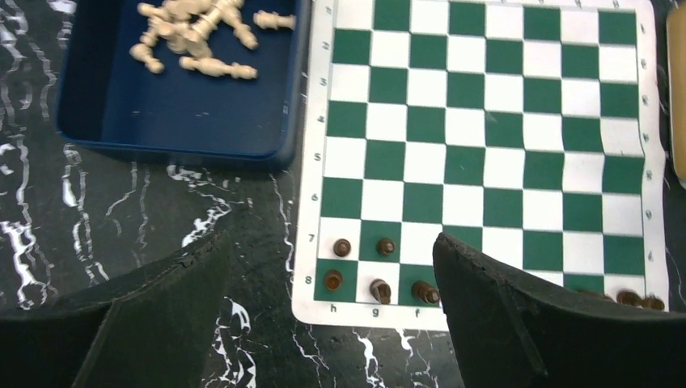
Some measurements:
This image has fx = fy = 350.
Question: What distance is the spot at <362, 171> from the camera at? Say it as you would aloud.
Answer: Thirty-two centimetres.

Question: Measure the spot at <493, 318> to the spot at <412, 345>, straight line. Say it as you would aloud.
Answer: Twenty-four centimetres.

Question: Need depth of the spot at <222, 137> from the camera. Say it as you would aloud.
Answer: Thirty-two centimetres.

Question: Tell me how far into the scene the spot at <470, 98> sits, measured from the camera. Say it as you would aloud.
Answer: Thirty-three centimetres.

